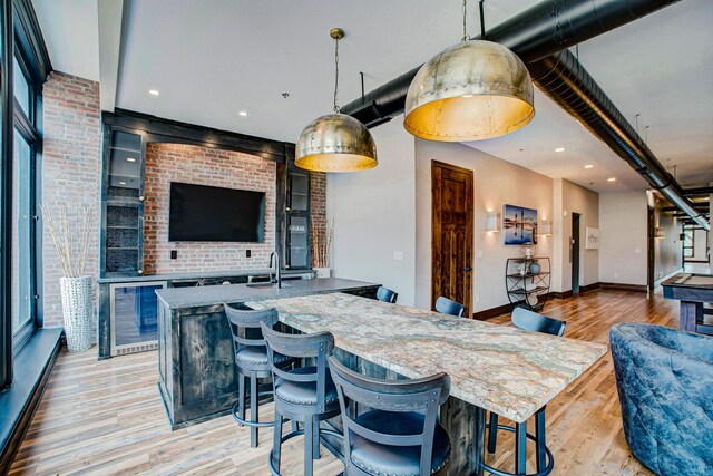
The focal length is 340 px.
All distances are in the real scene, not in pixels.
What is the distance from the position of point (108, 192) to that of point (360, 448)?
4517mm

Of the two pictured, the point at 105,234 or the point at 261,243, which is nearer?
the point at 105,234

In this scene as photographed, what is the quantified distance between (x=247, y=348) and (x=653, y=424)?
8.65ft

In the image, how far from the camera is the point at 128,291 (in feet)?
13.7

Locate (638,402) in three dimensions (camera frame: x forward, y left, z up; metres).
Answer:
(2.17, -1.80, -1.05)

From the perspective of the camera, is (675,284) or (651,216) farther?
(651,216)

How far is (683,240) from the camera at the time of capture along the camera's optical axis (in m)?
17.2

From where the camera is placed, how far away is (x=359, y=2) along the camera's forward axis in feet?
7.63

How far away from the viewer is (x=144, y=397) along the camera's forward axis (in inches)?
120

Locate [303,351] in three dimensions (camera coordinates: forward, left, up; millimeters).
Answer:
(1640, 255, -548)

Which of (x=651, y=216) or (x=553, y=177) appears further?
(x=651, y=216)

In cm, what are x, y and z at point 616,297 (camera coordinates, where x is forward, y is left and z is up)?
(878, -672, -152)

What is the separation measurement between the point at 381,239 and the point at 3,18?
14.2 ft

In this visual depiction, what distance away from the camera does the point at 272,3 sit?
2348 millimetres

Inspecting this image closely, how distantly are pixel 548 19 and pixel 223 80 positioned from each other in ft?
9.60

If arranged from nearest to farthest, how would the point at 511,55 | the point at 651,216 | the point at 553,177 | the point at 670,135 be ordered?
the point at 511,55
the point at 670,135
the point at 553,177
the point at 651,216

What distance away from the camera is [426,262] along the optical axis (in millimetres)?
4949

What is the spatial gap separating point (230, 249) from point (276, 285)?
2.27 metres

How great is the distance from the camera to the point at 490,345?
1.70m

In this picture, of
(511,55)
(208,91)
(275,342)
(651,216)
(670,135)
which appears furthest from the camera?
(651,216)

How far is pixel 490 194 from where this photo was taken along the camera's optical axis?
628 cm

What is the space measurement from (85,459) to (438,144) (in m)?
5.08

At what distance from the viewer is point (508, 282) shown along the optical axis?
673cm
